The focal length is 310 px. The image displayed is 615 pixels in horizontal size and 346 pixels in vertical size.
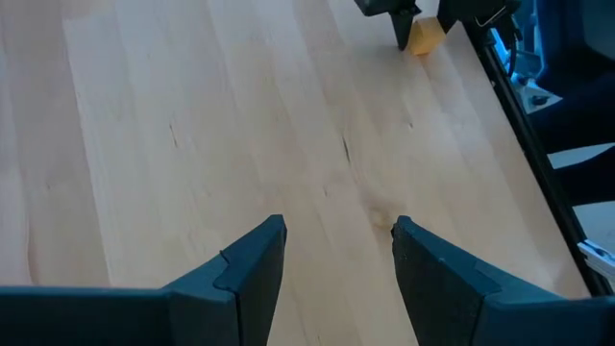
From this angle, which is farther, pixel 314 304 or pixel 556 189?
pixel 556 189

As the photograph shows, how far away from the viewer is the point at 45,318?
3.6 centimetres

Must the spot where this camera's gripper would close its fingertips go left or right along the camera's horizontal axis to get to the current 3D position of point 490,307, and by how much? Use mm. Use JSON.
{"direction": "right", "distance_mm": 22}

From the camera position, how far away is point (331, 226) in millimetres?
305

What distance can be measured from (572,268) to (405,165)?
0.225 meters

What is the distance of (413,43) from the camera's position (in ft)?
1.271

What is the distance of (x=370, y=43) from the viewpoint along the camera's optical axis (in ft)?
1.274

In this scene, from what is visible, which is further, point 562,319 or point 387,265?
point 387,265

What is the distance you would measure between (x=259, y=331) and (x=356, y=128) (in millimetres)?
293

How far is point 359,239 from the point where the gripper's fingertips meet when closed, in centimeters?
20.6

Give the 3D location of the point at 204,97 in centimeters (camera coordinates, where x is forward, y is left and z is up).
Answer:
(32.0, 11.0, 8.2)

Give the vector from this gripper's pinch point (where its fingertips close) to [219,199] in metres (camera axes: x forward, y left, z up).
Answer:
(0.182, 0.095, -0.002)

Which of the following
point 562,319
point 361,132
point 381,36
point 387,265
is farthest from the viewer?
point 381,36

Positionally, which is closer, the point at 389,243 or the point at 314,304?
the point at 314,304

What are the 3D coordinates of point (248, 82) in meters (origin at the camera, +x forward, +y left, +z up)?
(0.336, 0.067, 0.102)

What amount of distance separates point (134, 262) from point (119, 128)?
0.127m

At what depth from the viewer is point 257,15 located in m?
0.365

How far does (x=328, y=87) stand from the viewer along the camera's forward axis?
35.5 centimetres

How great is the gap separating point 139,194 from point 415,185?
10.83 inches

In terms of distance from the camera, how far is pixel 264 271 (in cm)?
7.7

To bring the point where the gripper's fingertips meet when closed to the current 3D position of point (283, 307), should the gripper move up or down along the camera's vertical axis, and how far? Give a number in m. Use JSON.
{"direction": "down", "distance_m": 0.096}

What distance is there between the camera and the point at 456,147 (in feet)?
1.203

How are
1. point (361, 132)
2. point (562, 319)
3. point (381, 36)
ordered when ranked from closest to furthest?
point (562, 319) → point (361, 132) → point (381, 36)

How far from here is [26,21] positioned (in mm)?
305

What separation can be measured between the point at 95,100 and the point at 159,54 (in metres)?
0.078

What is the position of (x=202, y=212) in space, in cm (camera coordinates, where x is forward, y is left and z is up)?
(28.5, 9.9, -3.3)

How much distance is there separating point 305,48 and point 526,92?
0.305m
